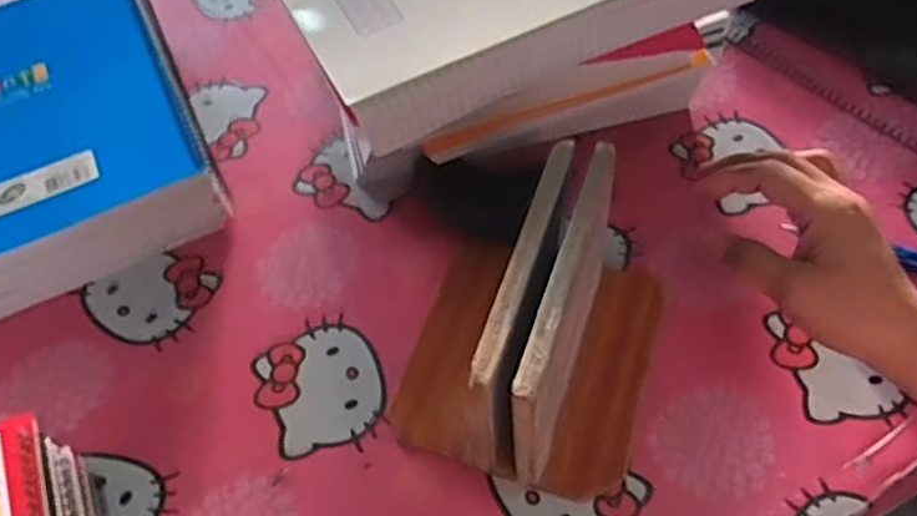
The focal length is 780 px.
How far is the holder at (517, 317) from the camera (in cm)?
41.8
